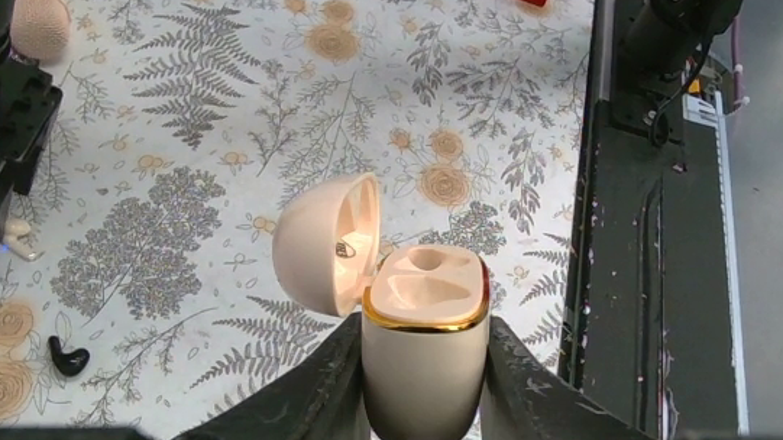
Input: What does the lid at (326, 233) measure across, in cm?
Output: 2.0 centimetres
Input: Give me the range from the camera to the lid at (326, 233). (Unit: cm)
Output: Close to 10.7 centimetres.
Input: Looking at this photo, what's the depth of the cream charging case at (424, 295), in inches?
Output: Somewhere near 4.4 inches.
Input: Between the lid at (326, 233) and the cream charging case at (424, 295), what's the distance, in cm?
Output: My estimate is 2.1 centimetres.
